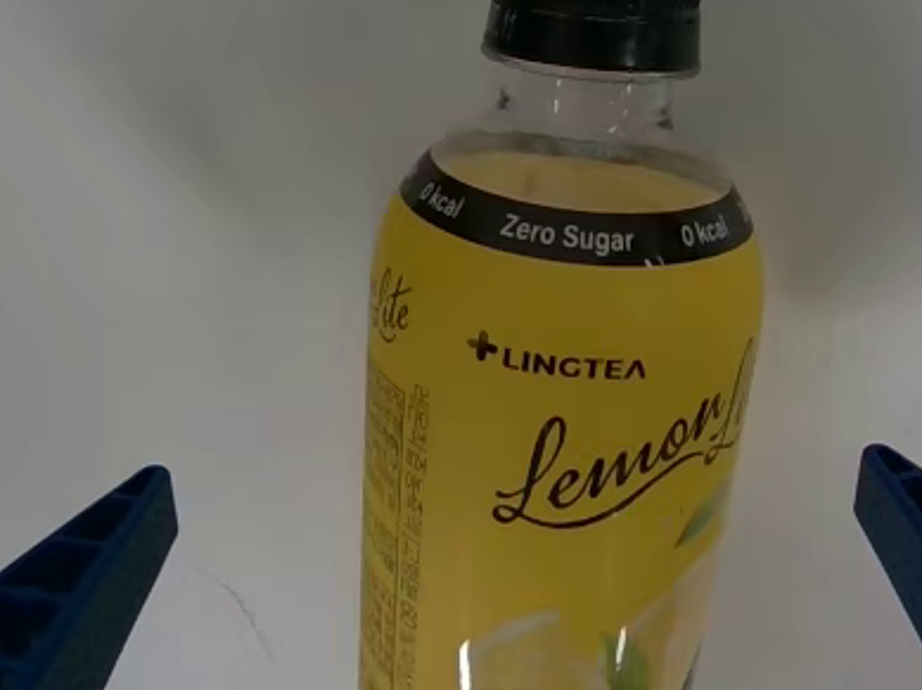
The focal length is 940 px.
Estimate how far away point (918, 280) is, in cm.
16.9
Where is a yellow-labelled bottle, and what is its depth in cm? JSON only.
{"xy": [565, 522], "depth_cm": 13.2}
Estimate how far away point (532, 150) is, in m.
0.132
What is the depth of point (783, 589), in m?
0.197
